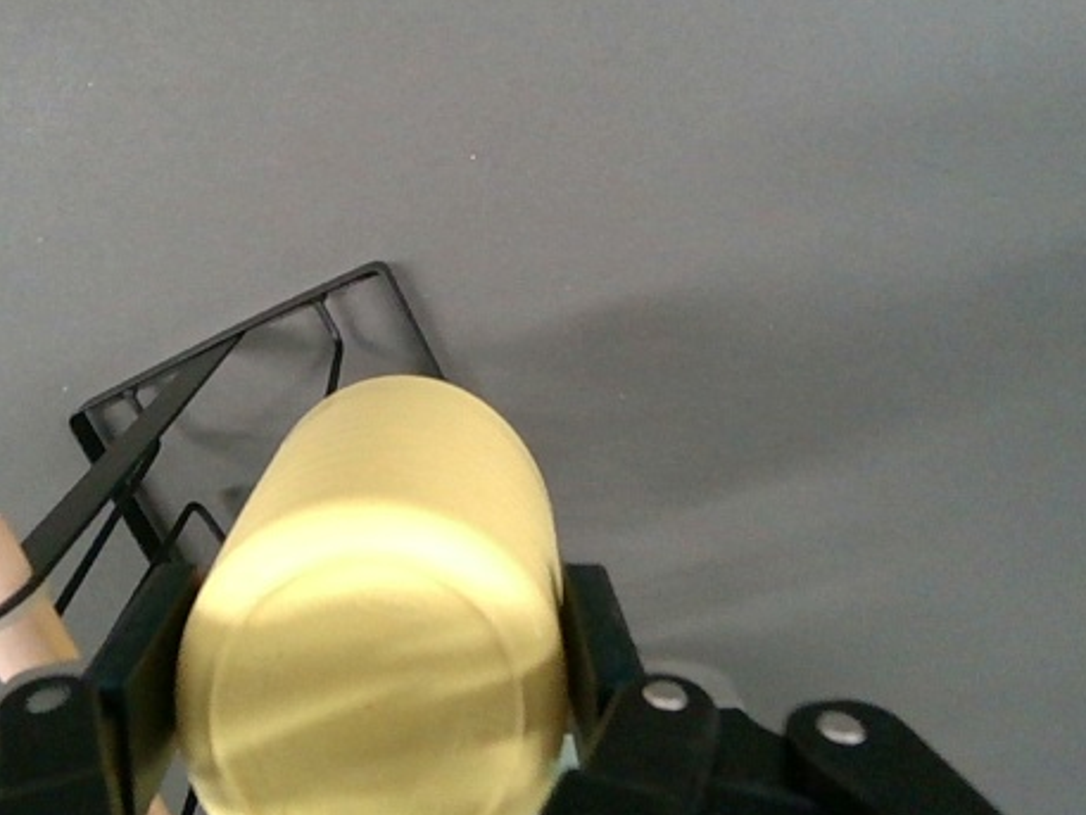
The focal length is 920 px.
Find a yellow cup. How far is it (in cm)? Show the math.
Location: (371, 661)
Opposite edges: (191, 618), (557, 618)
Span in the image = 557 - 191 = 366 px
True span ≈ 5.3 cm
Depth = focal length * true span / span in the image = 920 * 5.3 / 366 = 13.3 cm
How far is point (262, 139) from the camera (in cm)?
32.3
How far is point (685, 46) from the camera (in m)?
0.310
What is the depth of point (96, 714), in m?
0.113
